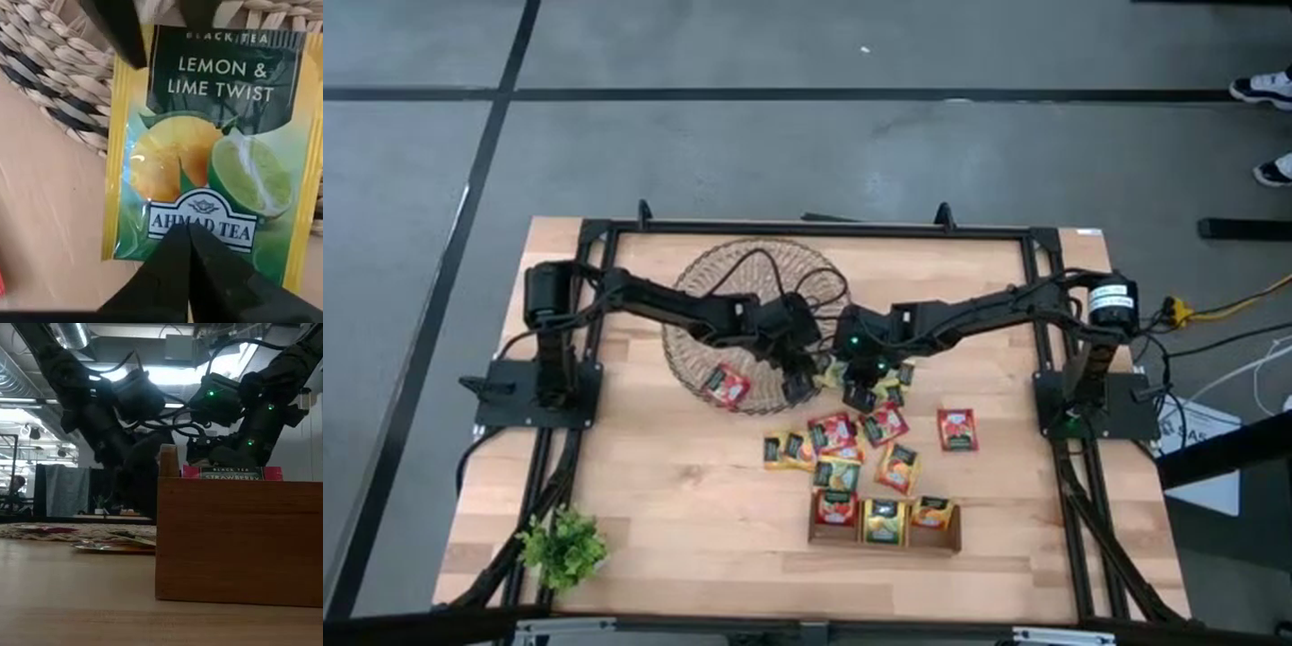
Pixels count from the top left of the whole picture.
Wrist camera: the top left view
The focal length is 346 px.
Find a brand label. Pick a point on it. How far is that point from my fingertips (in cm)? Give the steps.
Where the fingertips would meet: at (186, 248), depth ≈ 10.9 cm
Brand label: at (186, 216), depth ≈ 10.7 cm
Forward = object depth − fingertip depth = 10.7 − 10.9 = -0.2 cm
Right of the fingertips ≈ 0.0 cm
Down from the fingertips ≈ -1.0 cm
Total distance = √(forward² + right² + down²) = √((-0.2)² + 0.0² + (-1.0)²) = 1.0 cm
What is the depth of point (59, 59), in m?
0.12
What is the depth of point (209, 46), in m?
0.10
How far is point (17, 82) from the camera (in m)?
0.12
